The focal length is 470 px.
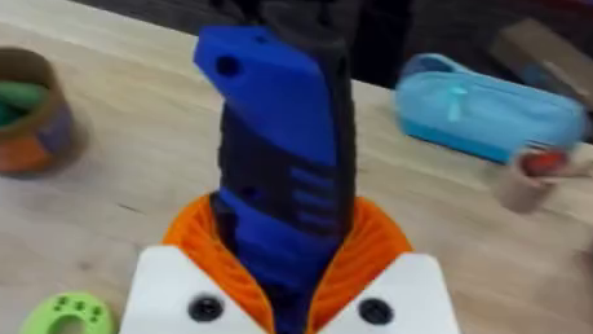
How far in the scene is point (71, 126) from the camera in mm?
587

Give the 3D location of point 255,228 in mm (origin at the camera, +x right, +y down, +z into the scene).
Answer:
(-15, 22, 167)

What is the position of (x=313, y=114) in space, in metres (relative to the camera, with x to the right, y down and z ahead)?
(0.005, -0.017, 0.152)

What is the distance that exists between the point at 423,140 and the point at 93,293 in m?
0.471

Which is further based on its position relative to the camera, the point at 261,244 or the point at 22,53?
the point at 22,53

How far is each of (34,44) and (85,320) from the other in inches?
18.65

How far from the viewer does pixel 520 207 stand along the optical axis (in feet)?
1.986

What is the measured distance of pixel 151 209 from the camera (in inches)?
22.57

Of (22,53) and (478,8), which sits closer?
(22,53)

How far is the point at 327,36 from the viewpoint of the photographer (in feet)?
0.492

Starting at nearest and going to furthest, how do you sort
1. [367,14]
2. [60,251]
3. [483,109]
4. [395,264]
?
[395,264], [60,251], [483,109], [367,14]

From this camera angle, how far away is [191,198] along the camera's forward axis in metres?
0.584

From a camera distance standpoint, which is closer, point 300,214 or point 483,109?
point 300,214

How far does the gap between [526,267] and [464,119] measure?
0.642 ft

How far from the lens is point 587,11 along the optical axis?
47.63 inches

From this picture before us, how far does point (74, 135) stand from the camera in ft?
1.999

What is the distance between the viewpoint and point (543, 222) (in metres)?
0.615

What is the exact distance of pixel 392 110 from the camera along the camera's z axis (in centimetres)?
70.9

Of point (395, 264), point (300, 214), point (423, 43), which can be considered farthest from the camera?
point (423, 43)

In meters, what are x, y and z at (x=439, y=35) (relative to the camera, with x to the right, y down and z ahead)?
(0.572, -0.524, 1.939)

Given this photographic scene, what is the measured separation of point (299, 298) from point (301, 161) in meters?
0.051

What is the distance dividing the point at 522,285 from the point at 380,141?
0.254 metres

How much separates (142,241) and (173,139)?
0.516ft
